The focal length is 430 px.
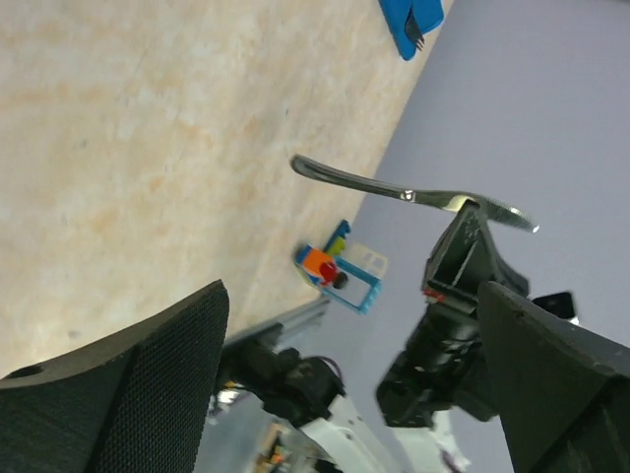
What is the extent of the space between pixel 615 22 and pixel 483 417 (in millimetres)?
692

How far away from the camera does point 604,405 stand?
0.068 meters

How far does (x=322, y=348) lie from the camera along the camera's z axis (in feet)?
3.075

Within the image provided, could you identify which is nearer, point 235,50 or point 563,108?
point 235,50

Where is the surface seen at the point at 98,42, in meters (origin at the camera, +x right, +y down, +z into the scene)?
(-0.124, -0.112, 0.256)

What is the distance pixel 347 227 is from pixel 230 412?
370 mm

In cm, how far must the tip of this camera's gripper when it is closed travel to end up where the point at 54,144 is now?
21.5

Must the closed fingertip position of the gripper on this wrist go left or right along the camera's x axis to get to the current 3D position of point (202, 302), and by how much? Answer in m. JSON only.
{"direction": "left", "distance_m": 0.046}

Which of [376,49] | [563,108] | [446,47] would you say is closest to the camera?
[376,49]

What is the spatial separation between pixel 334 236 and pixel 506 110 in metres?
0.394

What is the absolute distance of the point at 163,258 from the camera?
397 millimetres

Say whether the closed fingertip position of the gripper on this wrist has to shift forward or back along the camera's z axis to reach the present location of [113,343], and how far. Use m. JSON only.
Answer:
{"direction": "back", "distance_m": 0.053}

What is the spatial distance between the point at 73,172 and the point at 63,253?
59 millimetres

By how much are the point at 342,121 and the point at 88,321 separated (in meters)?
0.382

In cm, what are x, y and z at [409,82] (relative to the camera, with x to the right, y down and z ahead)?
(16.4, -26.8, 72.6)

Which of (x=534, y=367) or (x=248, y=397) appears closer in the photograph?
(x=534, y=367)

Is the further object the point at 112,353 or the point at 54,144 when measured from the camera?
the point at 54,144

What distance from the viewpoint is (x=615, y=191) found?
68.3cm

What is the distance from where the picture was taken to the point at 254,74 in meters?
0.382

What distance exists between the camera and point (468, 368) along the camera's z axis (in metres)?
0.439

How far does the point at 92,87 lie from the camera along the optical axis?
265mm

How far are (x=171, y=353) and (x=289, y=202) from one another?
1.499ft

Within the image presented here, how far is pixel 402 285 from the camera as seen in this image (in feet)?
2.788

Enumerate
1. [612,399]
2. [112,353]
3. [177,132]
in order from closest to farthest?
1. [612,399]
2. [112,353]
3. [177,132]

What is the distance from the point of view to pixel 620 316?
0.684 metres

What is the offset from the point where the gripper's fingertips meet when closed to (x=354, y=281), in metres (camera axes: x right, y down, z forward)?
(0.055, 0.057, 0.573)

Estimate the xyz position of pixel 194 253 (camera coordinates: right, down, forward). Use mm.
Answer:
(-118, 17, 432)
